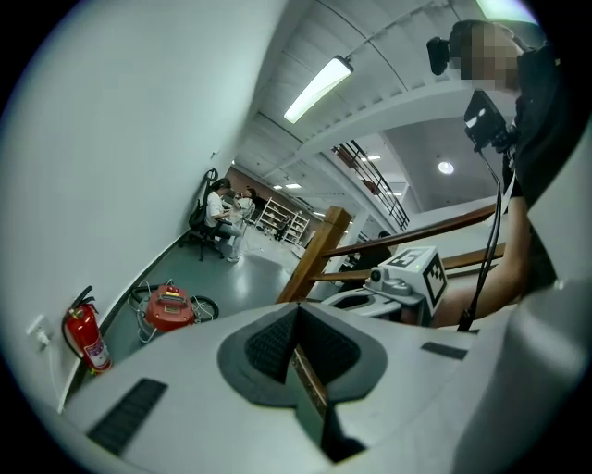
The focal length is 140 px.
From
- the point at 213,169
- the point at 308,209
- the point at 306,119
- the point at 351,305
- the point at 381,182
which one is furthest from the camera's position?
the point at 308,209

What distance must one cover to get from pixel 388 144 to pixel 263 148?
144.05 inches

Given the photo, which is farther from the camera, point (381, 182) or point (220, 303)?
point (381, 182)

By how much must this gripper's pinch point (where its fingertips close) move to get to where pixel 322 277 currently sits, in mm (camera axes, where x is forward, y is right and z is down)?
(871, 184, 249)

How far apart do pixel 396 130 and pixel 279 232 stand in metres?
4.768

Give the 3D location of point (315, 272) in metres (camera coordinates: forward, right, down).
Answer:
(1.095, 0.161, 0.298)

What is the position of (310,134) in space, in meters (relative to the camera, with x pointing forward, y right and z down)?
(2.211, 0.262, -1.838)

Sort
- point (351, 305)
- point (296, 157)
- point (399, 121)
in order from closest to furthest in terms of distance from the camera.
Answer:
point (351, 305), point (399, 121), point (296, 157)

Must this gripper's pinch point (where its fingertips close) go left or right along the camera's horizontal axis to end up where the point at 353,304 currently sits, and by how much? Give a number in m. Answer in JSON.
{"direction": "right", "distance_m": 0.074}

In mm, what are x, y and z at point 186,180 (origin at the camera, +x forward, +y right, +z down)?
(1076, -1038, -519)

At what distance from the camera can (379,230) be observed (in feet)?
13.981

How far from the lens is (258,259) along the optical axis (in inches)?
111.78

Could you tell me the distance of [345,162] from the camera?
10.371ft

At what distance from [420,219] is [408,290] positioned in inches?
94.58

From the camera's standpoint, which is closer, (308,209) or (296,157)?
(296,157)

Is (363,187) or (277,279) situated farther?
(363,187)

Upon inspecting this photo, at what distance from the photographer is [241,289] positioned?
1596 millimetres

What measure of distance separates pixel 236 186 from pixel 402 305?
5.625 metres

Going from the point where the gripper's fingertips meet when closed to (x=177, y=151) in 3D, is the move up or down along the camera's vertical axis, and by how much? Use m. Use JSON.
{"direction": "up", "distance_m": 0.612}

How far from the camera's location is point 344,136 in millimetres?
1617

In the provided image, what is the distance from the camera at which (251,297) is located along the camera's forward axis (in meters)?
1.539

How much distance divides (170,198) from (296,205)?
4.735 meters

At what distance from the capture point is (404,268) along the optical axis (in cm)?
14.8

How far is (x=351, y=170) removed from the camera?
301.7 centimetres

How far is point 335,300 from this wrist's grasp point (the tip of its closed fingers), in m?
0.093

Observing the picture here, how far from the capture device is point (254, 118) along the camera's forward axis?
2149 millimetres

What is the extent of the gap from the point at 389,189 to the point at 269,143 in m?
3.954
